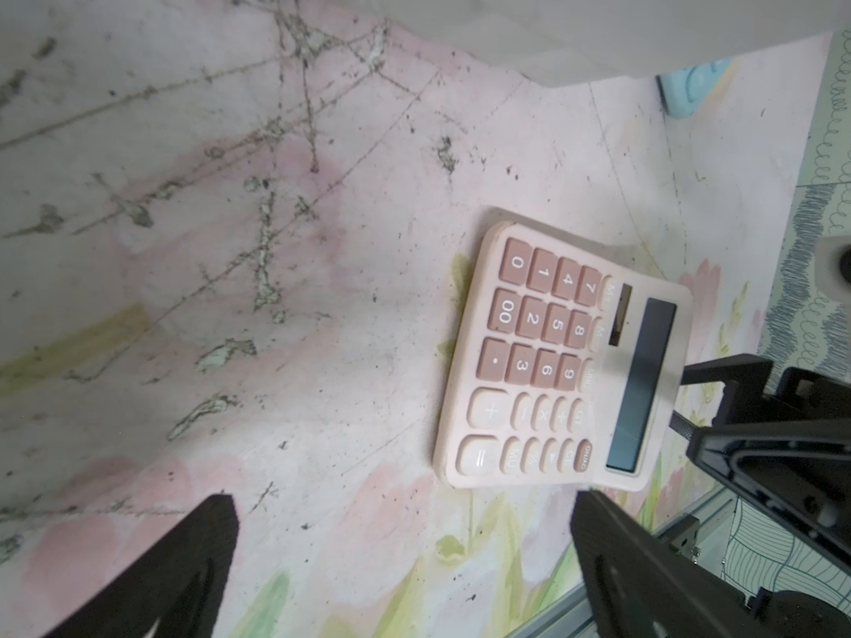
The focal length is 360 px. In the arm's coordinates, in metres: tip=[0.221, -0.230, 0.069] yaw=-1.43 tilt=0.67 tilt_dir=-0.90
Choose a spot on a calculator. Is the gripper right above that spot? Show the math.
Calculator: pixel (576, 330)
Where the gripper would land: (325, 430)
Offset right in the image ≈ 0.133 m
Offset up in the image ≈ 0.026 m
Image right, in the arm's axes = (cos(yaw), sin(yaw)) = (cos(-1.43), sin(-1.43)) = (0.140, -0.990)
Image up, in the arm's axes = (-sin(yaw), cos(yaw)) = (0.990, 0.140)
Move = offset right × image right + offset up × image up = 0.133 × (0.140, -0.990) + 0.026 × (0.990, 0.140) = (0.044, -0.128) m
New position = tip + move = (0.221, -0.230) + (0.044, -0.128) = (0.265, -0.358) m
Distance to move = √(0.044² + (-0.128)²) = 0.135 m
Lined up (within 0.02 m)? 0.135 ≥ 0.02, so no
